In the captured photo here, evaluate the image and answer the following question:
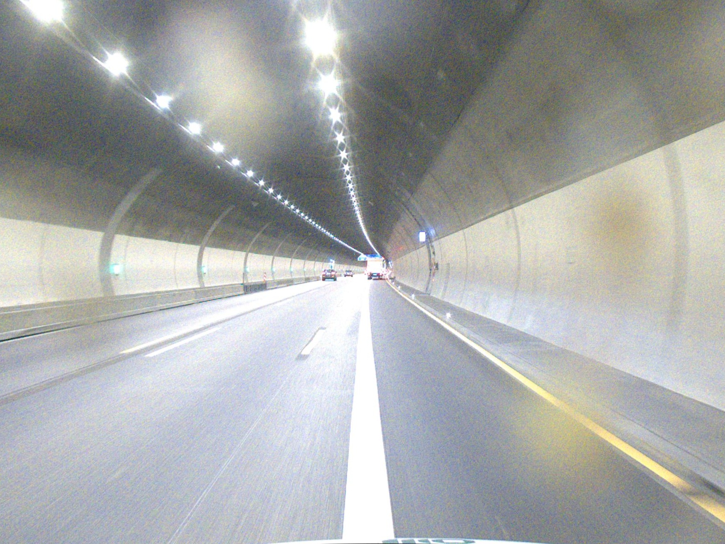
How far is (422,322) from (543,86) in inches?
411

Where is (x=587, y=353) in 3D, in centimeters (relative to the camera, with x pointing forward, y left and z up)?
(1231, -381, -132)

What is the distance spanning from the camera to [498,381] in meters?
10.5

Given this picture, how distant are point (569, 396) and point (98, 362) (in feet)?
23.7

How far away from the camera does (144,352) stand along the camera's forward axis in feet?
42.6

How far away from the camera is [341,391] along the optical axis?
30.8 feet

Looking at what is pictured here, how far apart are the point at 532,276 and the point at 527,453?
1197cm

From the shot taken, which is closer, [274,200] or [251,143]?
[251,143]

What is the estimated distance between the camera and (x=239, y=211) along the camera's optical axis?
5918 centimetres

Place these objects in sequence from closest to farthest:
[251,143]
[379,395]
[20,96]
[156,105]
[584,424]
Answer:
[584,424], [379,395], [20,96], [156,105], [251,143]

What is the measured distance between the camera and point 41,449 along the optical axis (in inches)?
242

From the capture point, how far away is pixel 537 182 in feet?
52.3

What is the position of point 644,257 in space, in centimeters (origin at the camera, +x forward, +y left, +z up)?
(1065, -414, 20)

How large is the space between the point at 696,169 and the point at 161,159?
29686 mm

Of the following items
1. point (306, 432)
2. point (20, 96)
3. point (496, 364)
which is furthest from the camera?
point (20, 96)

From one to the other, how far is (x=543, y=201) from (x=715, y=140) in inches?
311

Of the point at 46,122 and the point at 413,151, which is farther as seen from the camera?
the point at 413,151

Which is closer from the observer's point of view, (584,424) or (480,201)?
(584,424)

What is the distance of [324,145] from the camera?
40.0 metres

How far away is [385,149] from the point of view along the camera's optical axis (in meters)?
32.6

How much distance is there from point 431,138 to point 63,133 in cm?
1267

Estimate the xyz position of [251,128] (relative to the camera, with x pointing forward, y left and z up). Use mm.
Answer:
(36813, 5561, 6876)

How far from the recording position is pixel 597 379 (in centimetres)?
996
